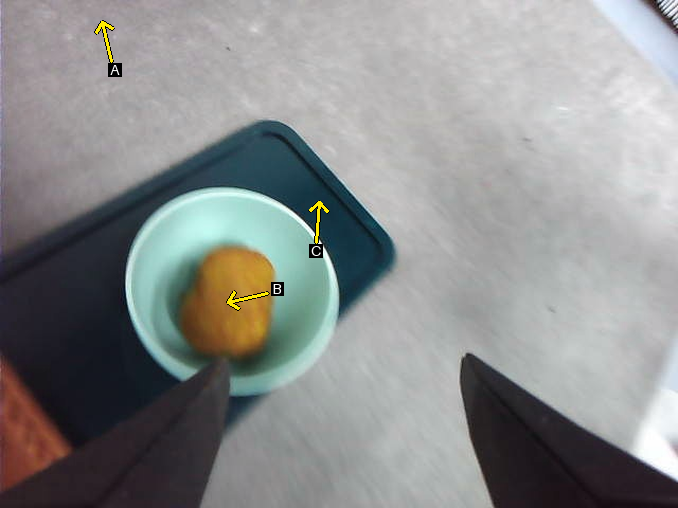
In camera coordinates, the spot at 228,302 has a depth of 29 cm.
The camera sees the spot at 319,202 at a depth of 40 cm.
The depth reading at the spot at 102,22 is 39 cm.
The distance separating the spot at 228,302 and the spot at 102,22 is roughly 27 cm.
